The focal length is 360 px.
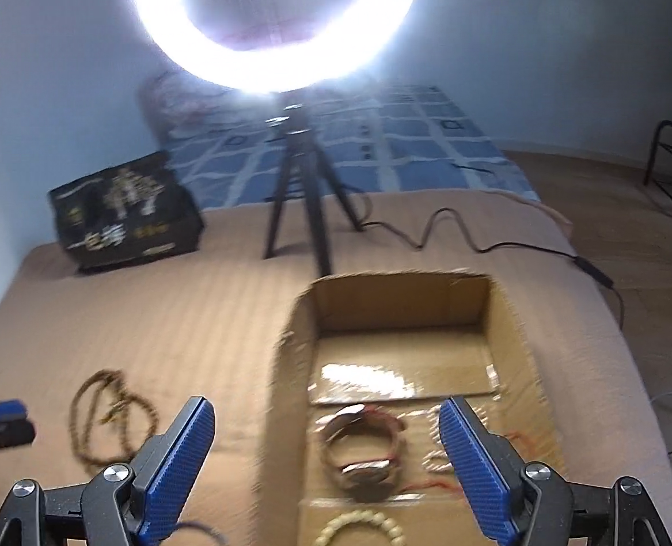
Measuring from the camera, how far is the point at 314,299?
0.301m

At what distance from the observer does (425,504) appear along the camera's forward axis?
0.196m

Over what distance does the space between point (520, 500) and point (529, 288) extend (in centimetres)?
33.8

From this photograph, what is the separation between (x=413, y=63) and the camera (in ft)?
4.281

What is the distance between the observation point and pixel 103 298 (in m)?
0.425

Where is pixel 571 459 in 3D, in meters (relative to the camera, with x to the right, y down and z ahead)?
(0.186, 0.140, 0.202)

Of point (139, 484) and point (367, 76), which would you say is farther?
point (367, 76)

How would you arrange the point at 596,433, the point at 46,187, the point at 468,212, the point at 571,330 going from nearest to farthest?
the point at 596,433 < the point at 571,330 < the point at 468,212 < the point at 46,187

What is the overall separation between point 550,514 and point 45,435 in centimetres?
43.2

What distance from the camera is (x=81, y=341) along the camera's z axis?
14.26 inches

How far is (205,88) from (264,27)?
0.842m

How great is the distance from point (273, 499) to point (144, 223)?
408 mm

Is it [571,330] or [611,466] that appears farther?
[571,330]

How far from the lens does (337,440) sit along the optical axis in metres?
0.243

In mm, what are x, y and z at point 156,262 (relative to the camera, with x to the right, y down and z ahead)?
(-261, -20, 473)

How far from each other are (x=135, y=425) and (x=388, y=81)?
1.524 meters

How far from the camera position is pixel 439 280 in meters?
0.289

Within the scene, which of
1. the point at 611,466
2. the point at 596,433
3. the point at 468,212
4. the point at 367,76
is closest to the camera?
the point at 611,466

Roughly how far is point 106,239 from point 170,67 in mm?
764

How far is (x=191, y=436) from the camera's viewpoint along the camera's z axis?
87mm

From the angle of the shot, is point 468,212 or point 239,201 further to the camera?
point 239,201

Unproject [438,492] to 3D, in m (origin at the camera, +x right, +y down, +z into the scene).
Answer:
(0.072, 0.148, 0.201)

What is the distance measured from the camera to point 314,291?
0.976 feet
